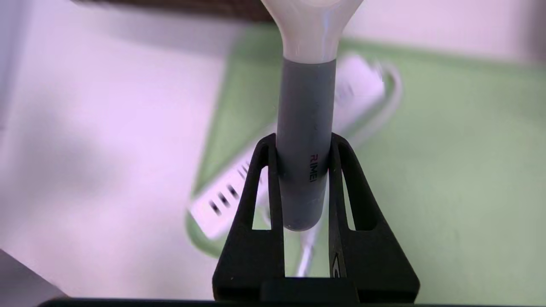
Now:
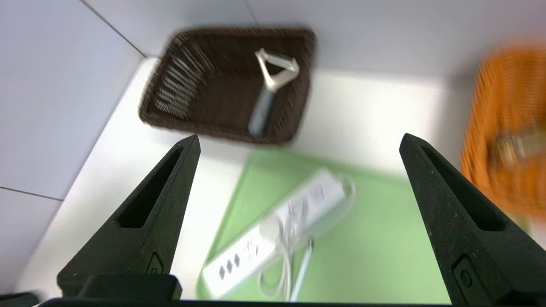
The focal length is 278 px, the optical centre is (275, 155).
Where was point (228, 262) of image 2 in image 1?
[222, 195]
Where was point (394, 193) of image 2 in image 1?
[461, 83]
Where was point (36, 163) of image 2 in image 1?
out of view
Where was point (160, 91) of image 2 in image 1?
out of view
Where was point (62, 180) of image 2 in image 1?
out of view
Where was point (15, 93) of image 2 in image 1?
out of view
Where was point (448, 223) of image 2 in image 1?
on the gripper
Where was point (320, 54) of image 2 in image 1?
out of view
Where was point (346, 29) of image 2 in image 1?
out of view
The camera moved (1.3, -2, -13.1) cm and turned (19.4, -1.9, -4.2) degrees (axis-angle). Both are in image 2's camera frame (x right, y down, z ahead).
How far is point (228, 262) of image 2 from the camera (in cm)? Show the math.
Match in image 1: (222, 195)
Lens distortion: small
Without the rotation = (222, 195) rotated by (-19.4, 1.9, 4.2) degrees = (219, 295)
Disparity in y = 295 - 262 = 33 px
Pixels from centre = 295 - 155 = 140 px
Depth = (focal length * move down - pixels from centre * move ahead) / disparity = (278 * (-2) - 140 * (-13.1)) / 33 = (-556 - (-1834)) / 33 = 1278 / 33 = 38.7 cm
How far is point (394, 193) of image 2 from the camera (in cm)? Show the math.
Match in image 1: (461, 83)
Lens distortion: small
Without the rotation = (461, 83) rotated by (-19.4, 1.9, 4.2) degrees = (472, 192)
Disparity in x = 472 - 394 = 78 px
Pixels from centre = 472 - 275 = 197 px
Depth = (focal length * move right - pixels from centre * move ahead) / disparity = (278 * 1.3 - 197 * (-13.1)) / 78 = (361.4 - (-2580.7)) / 78 = 2942.1 / 78 = 37.7 cm
